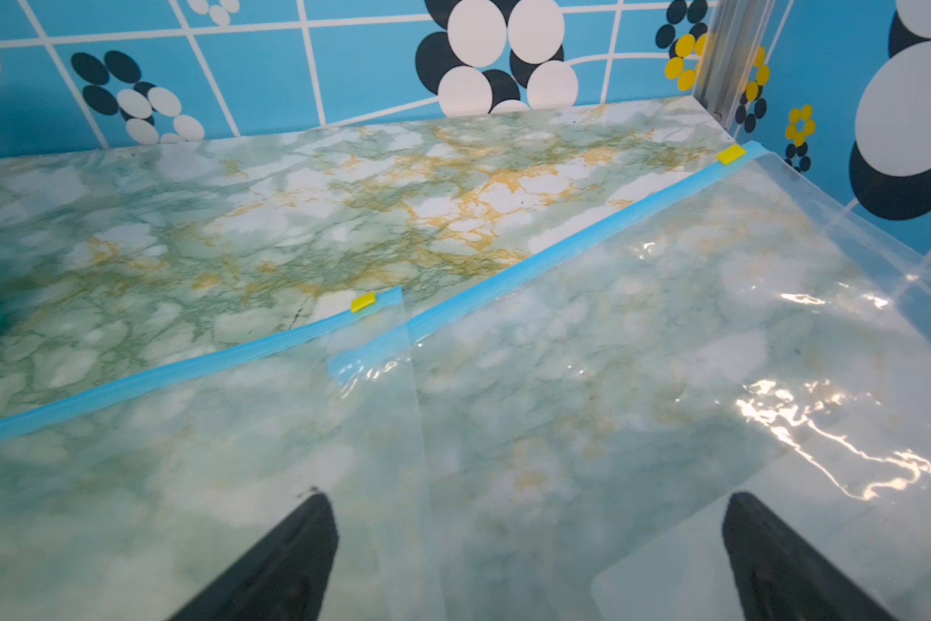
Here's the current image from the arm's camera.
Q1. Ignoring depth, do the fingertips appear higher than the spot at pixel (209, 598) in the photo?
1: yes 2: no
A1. 1

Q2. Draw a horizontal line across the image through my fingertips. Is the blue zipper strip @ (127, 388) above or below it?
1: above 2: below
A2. 1

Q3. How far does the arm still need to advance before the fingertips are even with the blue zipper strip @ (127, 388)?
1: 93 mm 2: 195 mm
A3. 1

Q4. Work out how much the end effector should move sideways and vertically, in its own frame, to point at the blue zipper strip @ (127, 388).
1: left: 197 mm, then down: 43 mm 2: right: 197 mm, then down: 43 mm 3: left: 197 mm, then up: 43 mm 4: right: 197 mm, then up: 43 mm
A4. 1

